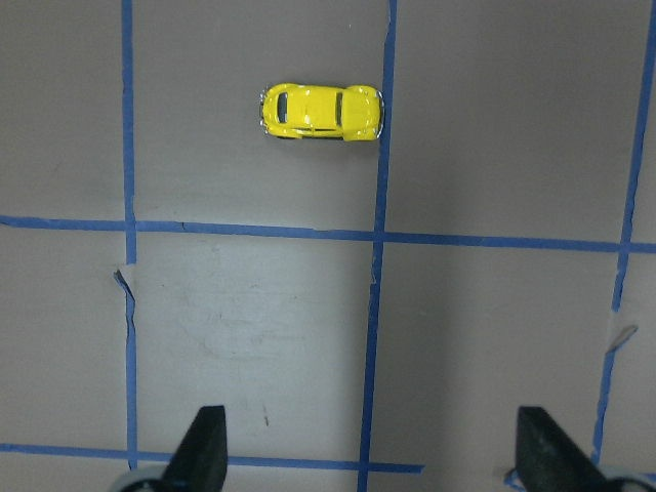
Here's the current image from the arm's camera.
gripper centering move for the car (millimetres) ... 45 left; 152 up
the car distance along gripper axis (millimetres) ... 284
